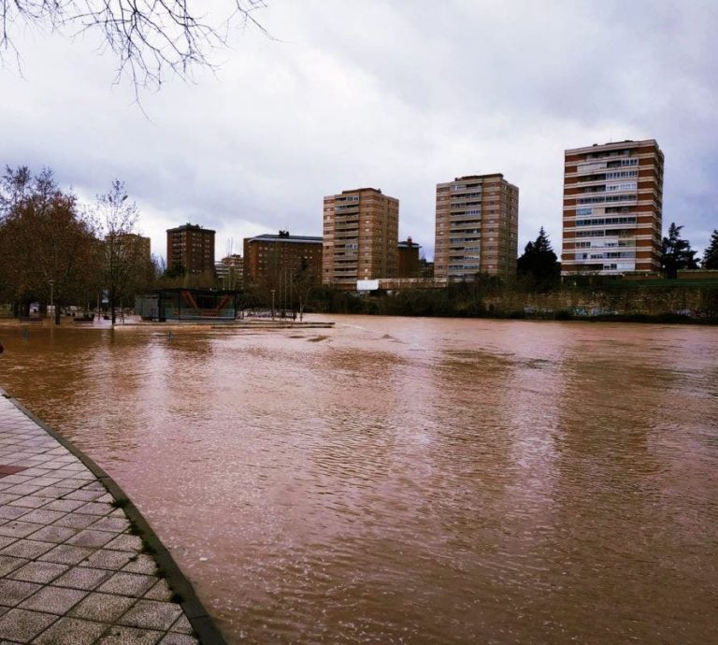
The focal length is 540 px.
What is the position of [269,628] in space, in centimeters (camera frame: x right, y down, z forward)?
(-52, 177, 311)

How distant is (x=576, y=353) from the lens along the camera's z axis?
23641 mm

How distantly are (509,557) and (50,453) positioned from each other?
4914 millimetres

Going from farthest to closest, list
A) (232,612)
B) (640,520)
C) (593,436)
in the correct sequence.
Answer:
(593,436) > (640,520) > (232,612)

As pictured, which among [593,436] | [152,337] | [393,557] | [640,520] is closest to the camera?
[393,557]

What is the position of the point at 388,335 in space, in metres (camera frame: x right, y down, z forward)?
(2.02, 0.86, 36.97)

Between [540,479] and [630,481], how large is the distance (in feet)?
3.22

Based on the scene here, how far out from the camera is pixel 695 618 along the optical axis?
337cm

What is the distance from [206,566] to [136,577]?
0.62 metres

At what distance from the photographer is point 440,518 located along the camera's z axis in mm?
4871

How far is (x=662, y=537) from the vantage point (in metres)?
4.55

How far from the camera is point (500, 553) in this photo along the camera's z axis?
420cm

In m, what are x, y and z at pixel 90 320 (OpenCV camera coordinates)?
(-19.85, -0.17, 39.84)

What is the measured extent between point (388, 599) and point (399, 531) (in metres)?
1.10

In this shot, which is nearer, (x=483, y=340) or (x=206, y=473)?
(x=206, y=473)

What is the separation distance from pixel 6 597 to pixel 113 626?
764mm

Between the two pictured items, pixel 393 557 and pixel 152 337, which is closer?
pixel 393 557

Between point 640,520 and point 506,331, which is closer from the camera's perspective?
point 640,520

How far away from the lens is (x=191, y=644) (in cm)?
262

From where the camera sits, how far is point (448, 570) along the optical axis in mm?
3898

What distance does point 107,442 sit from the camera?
7.14m

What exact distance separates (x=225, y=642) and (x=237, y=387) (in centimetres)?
964

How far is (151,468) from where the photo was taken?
6.03m
